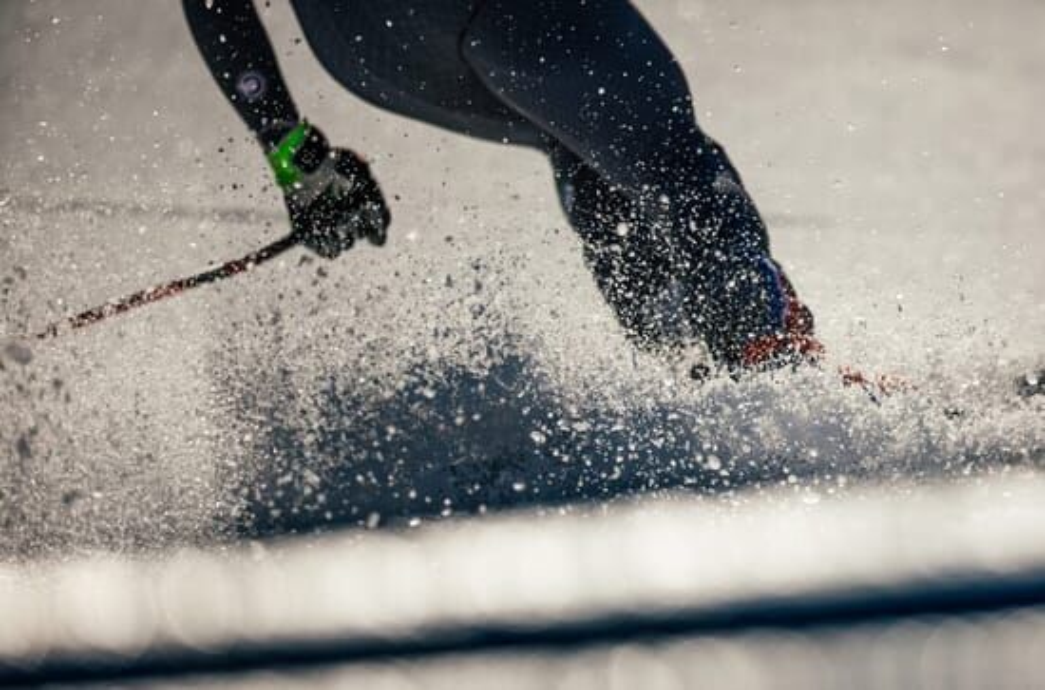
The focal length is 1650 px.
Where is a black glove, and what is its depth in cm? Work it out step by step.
Pixel: (327, 192)
Opposite edges: (285, 135), (379, 246)
Apparent span = sqrt((379 - 285)^2 + (246 - 135)^2) = 145 px
Actual span: about 19.6 cm
Depth = focal length * actual span / apparent span = 1650 * 19.6 / 145 = 223.0 cm
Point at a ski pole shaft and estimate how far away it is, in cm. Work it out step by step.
Pixel: (168, 289)
Opposite edges: (37, 337), (297, 242)
Apparent span = sqrt((297 - 37)^2 + (337 - 242)^2) = 277 px
Actual span: about 41.8 cm
Depth = focal length * actual span / apparent span = 1650 * 41.8 / 277 = 249.0 cm
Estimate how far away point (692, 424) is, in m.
2.309
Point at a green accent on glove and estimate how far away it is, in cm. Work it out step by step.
Pixel: (287, 156)
Opposite edges: (280, 187), (303, 120)
Apparent span = sqrt((303 - 280)^2 + (187 - 120)^2) = 71 px
Actual span: about 9.4 cm
Depth = focal length * actual span / apparent span = 1650 * 9.4 / 71 = 218.5 cm
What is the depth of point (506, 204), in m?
2.414
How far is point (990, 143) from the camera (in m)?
2.326
